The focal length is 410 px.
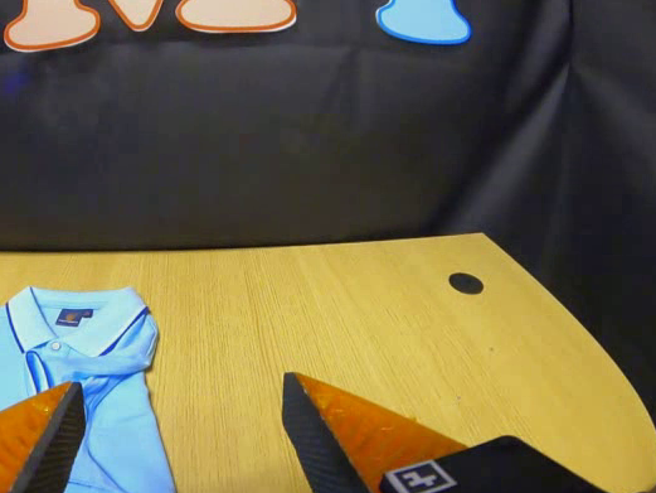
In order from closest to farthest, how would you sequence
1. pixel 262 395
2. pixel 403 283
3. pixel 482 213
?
pixel 262 395 → pixel 403 283 → pixel 482 213

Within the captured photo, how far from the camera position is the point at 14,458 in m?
0.07

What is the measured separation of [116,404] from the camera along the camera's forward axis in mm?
294

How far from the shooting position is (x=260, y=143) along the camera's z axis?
49.4 cm

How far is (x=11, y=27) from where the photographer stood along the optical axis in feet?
0.95

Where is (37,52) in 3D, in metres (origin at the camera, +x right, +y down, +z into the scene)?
(-0.317, -0.260, 0.324)

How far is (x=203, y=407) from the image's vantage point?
1.060 ft

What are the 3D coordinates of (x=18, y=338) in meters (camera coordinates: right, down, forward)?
(-0.317, 0.124, 0.327)

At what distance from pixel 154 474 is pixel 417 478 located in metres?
0.26

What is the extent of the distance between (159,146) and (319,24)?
0.894 feet

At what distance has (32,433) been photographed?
83 millimetres

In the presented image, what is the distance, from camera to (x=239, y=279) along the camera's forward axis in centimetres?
50.7

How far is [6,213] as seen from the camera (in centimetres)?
42.2

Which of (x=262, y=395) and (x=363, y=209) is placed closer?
(x=262, y=395)

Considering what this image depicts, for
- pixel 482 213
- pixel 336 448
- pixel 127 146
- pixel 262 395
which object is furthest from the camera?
pixel 482 213

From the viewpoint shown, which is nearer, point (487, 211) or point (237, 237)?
point (237, 237)

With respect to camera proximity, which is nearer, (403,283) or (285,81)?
(285,81)

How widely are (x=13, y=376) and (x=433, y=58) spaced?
0.68 m

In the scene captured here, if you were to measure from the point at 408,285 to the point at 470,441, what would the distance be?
26.2 cm

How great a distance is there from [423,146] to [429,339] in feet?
1.03

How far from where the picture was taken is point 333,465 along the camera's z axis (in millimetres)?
99

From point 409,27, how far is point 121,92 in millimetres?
400

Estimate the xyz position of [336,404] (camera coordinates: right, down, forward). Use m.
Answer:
(0.007, 0.060, 0.129)
